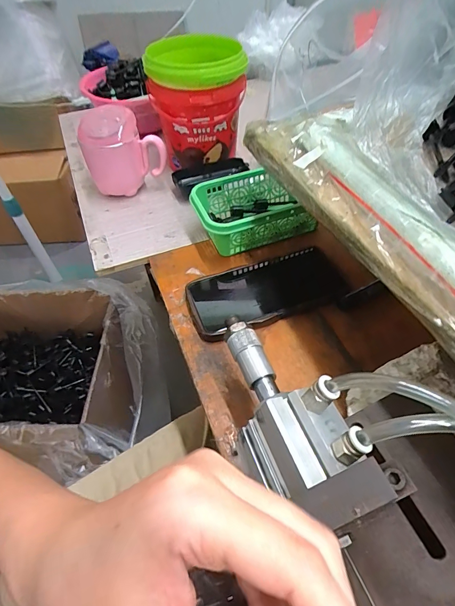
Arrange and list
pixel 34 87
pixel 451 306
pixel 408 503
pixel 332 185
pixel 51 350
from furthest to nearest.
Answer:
1. pixel 34 87
2. pixel 51 350
3. pixel 332 185
4. pixel 408 503
5. pixel 451 306

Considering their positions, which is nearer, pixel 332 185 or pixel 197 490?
pixel 197 490

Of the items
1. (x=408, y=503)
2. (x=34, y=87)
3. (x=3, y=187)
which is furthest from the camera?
(x=34, y=87)

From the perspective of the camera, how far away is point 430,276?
198mm

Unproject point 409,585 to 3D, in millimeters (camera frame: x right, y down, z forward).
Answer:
(100, 156, 193)

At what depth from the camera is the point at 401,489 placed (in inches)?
7.79

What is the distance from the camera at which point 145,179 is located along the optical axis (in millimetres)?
528

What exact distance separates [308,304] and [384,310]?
84 mm

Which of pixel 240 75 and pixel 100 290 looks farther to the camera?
pixel 100 290

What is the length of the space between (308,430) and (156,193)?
16.82 inches

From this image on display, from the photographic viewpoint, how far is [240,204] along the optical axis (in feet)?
1.514

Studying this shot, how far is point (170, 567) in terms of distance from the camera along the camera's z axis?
0.106 metres

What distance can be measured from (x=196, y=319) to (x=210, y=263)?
0.085 m

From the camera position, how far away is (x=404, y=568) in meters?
0.197

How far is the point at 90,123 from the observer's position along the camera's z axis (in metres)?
0.467

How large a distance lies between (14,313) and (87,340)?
6.65 inches

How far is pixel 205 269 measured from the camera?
413 millimetres

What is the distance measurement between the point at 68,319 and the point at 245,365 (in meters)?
0.688

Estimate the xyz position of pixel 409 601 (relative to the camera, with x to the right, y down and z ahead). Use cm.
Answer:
(9.9, 16.1, 18.9)

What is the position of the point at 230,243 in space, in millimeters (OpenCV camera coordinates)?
(3, -69, 404)

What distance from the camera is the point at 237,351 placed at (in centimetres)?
25.9

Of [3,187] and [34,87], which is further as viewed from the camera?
[34,87]

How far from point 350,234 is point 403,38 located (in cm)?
13.2
